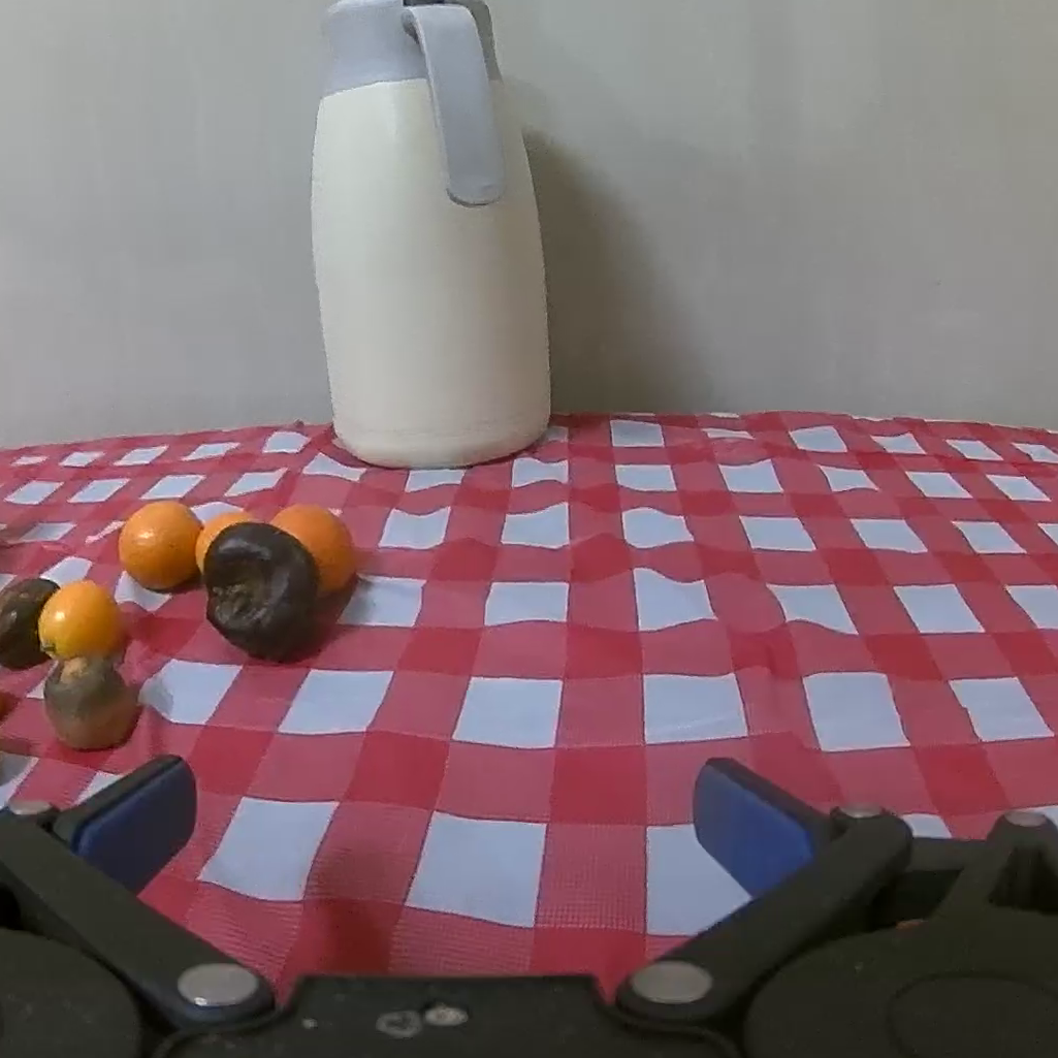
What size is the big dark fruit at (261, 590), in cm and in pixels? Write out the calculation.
True span ≈ 4.7 cm
Edges: (261, 522), (261, 658)
Apparent span = 658 - 522 = 136 px
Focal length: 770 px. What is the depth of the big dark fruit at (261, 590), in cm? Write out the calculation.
Depth = focal length × true span / apparent span = 770 × 4.7 / 136 = 26.6 cm
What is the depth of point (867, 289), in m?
0.432
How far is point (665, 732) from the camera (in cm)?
21.3
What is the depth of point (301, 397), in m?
0.546
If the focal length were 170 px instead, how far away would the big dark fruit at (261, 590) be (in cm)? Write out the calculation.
Depth = focal length × true span / apparent span = 170 × 4.7 / 136 = 5.9 cm
